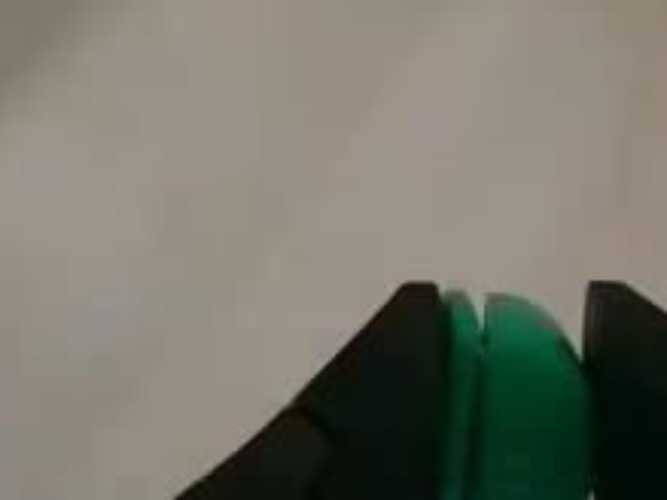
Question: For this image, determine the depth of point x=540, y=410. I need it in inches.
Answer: Roughly 3.7 inches.

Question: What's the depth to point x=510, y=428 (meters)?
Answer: Roughly 0.092 meters.

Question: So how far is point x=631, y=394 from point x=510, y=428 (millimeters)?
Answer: Roughly 15 millimeters.

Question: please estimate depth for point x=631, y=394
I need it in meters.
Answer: Roughly 0.080 meters.

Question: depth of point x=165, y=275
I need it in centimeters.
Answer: Roughly 17.4 centimeters.

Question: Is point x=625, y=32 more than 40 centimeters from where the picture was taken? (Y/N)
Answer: N.

